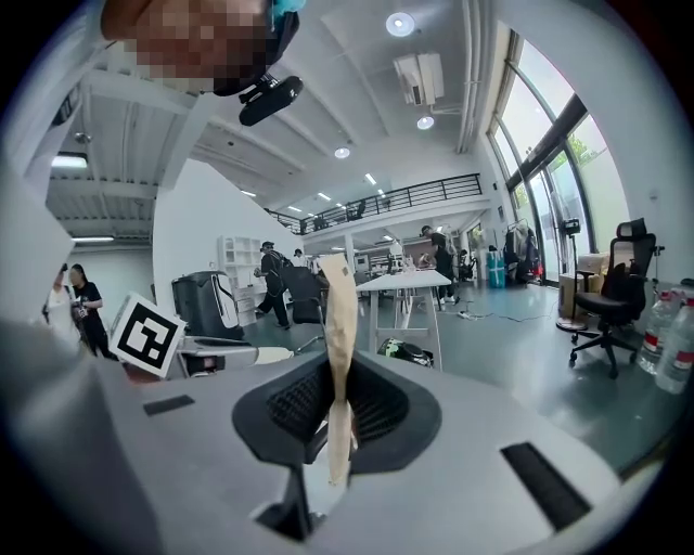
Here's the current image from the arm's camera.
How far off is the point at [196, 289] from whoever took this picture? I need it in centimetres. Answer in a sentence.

The camera sees the point at [196, 289] at a depth of 157 cm.

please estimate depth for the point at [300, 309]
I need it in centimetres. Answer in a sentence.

The camera is separated from the point at [300, 309] by 157 cm.

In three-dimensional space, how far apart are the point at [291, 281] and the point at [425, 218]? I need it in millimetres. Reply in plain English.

Straight-line distance, the point at [291, 281] to the point at [425, 218]: 4995 mm.

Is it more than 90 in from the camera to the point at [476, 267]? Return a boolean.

true

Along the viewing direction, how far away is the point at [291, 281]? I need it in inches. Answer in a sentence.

From the lens, the point at [291, 281] is about 65 in away.

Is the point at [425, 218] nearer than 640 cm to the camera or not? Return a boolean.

true

